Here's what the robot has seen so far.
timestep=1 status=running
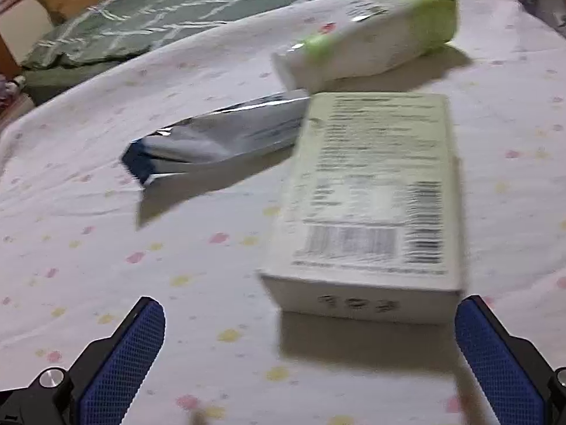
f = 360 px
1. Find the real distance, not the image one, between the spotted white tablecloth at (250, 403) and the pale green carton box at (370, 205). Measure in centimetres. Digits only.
9
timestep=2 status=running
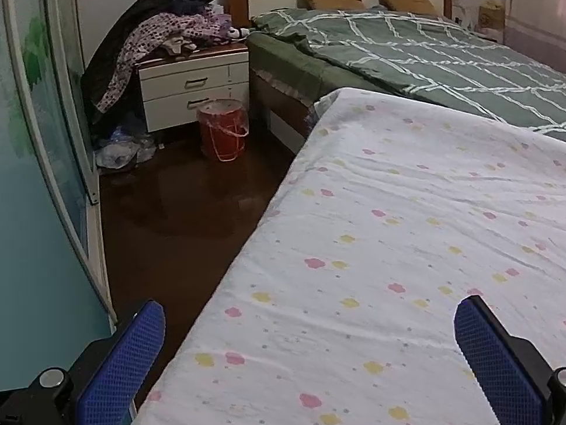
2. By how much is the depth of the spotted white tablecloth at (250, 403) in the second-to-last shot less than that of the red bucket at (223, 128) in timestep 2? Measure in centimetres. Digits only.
156
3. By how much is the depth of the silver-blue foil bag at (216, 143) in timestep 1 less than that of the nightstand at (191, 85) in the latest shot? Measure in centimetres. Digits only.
148
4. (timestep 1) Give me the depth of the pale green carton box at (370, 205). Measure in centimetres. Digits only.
14
